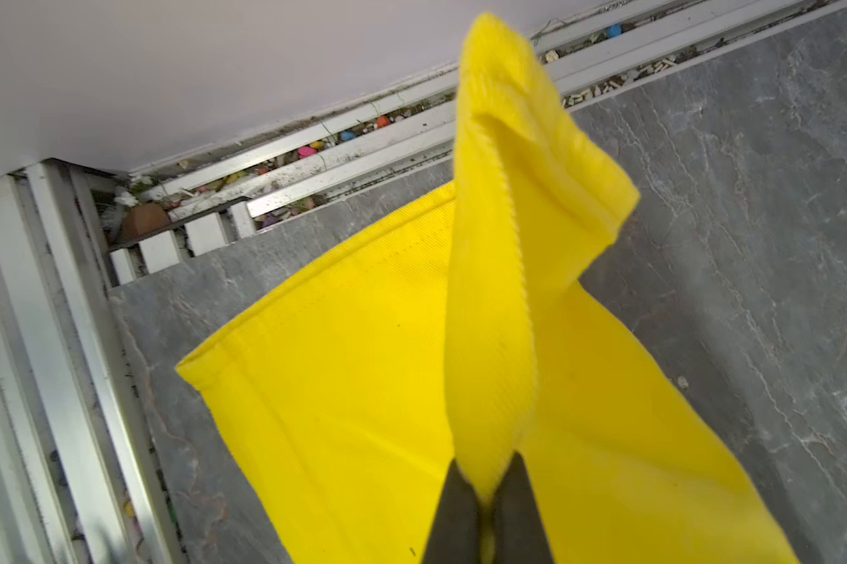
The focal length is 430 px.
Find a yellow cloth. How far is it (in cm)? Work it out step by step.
Location: (342, 407)
Edge pixels: (282, 541), (632, 335)
Size in pixels = sqrt((632 - 282)^2 + (541 - 335)^2) = 406 px
True size: about 22.5 cm
Depth = focal length * true size / size in pixels = 430 * 22.5 / 406 = 23.8 cm
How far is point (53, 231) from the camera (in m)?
0.249
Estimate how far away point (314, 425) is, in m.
0.245
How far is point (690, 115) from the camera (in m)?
0.260
